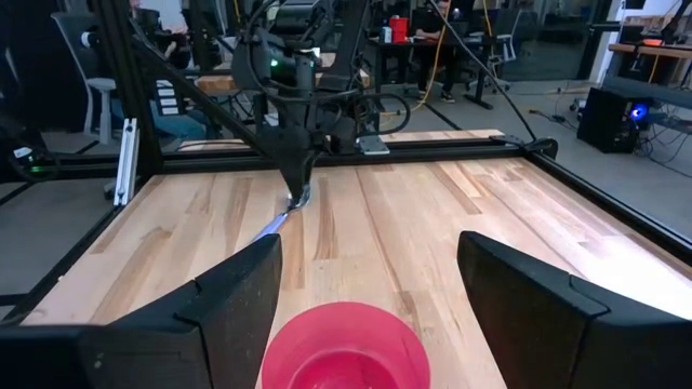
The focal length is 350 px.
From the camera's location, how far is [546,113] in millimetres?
4153

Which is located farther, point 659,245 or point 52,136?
point 52,136

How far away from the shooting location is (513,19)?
467.5 centimetres

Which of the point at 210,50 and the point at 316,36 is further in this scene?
the point at 210,50

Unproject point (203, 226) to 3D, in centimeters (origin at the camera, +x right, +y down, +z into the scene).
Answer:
(-19.6, 4.8, 49.2)

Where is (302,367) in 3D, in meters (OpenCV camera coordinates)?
(-0.035, 0.147, 0.295)

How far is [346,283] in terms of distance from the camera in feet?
1.28

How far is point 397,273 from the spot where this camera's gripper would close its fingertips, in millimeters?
307

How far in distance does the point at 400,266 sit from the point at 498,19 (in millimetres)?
5276

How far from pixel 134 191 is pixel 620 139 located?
143.87 inches

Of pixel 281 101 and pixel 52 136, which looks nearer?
pixel 281 101

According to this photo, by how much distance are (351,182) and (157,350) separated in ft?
1.88

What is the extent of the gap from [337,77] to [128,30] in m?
0.33

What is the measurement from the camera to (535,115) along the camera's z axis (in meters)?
4.12

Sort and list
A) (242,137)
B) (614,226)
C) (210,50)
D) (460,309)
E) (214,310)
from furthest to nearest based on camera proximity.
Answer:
(210,50) > (242,137) > (614,226) > (460,309) > (214,310)

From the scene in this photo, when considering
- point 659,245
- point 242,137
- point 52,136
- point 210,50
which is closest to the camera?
point 659,245

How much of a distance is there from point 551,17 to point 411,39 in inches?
94.56

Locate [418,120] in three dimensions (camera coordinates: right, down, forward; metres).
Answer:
(0.783, -0.749, 3.709)

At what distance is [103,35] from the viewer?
1.754ft

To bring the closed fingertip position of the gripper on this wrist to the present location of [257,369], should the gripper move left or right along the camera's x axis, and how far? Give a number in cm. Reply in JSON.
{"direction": "left", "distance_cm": 3.2}

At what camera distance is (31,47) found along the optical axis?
269.0 cm

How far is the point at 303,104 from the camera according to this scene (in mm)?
474

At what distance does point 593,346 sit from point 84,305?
43.7cm

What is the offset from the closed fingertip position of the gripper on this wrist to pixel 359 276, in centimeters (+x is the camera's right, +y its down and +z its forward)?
(0.7, 7.7, 29.1)

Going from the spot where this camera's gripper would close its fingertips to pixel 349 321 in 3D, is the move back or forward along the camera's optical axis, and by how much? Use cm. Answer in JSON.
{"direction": "forward", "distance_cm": 20.0}

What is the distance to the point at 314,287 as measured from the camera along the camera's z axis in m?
0.38

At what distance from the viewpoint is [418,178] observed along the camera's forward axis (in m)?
0.63
